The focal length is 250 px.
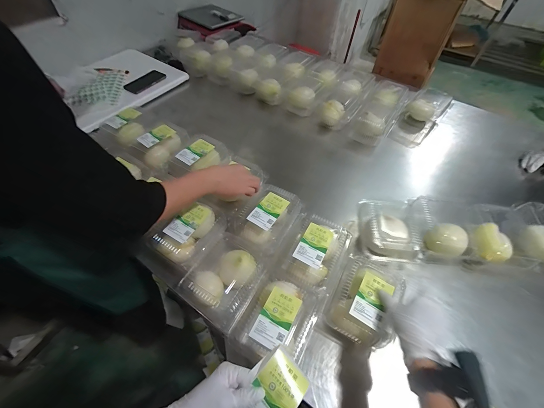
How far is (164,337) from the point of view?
4.120 feet

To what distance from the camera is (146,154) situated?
761 mm

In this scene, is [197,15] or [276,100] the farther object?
[197,15]

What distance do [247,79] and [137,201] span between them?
697mm

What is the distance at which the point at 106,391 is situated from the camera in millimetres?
1136

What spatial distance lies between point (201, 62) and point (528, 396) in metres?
1.446

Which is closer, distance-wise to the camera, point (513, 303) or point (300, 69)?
point (513, 303)

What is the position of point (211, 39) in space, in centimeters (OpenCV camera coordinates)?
(-28.8, -78.5, 119.4)

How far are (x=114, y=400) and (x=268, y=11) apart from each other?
2.421 metres

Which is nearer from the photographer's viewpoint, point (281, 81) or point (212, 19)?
point (281, 81)

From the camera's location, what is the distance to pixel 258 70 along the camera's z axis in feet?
3.415

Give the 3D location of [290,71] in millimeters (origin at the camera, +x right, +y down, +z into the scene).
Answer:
(76, -554, 1047)

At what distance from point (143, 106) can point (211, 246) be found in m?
0.751

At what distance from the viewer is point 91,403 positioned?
3.618 feet

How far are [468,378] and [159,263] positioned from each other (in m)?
0.624

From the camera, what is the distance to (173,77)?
1.069m

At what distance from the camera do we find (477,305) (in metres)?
0.588

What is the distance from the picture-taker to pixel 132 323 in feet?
4.200

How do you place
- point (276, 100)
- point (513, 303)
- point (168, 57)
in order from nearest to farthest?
1. point (513, 303)
2. point (276, 100)
3. point (168, 57)

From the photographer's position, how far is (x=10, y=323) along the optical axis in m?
1.171

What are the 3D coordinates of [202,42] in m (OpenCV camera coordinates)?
(-0.326, -0.760, 1.179)

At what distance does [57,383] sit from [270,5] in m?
2.489

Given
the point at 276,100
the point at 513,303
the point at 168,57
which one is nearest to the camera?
the point at 513,303
